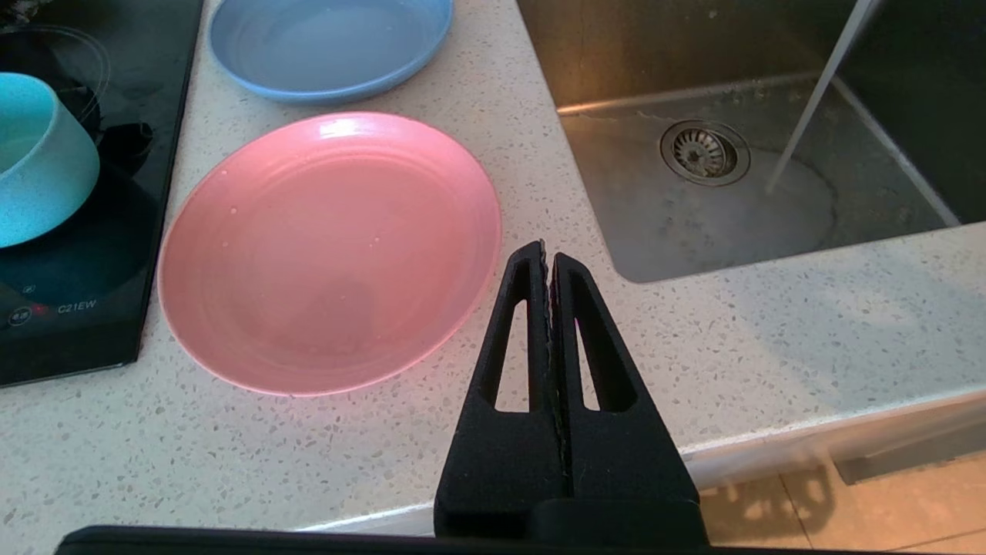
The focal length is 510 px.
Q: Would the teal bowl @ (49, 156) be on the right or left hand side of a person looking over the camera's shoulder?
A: Left.
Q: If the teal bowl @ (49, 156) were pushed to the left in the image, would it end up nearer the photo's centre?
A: No.
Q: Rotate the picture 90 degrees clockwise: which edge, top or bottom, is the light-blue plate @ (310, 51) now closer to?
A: Top.
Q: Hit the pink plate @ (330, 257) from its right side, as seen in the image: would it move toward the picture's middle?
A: No.
